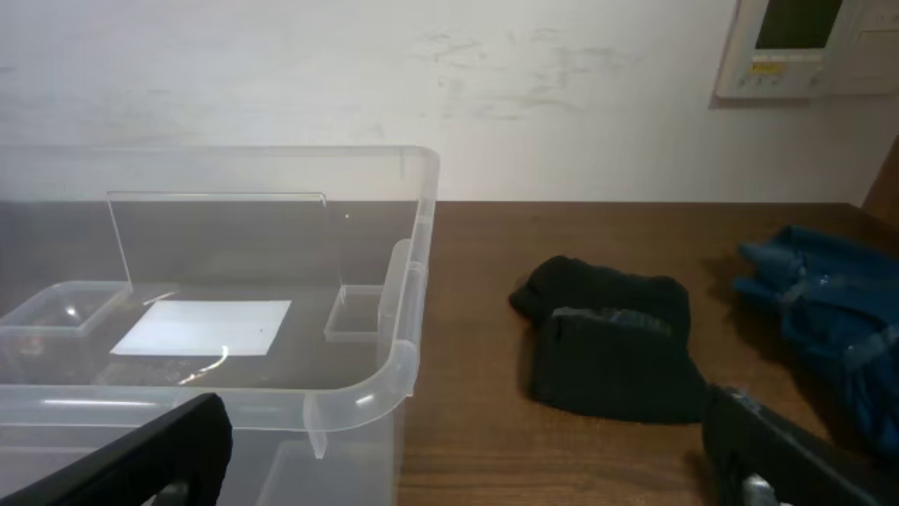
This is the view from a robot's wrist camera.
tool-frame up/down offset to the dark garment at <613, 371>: Down by 13.0 centimeters
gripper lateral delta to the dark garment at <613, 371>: Right by 11.2 centimeters
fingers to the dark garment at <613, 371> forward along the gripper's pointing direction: 17.4 centimeters
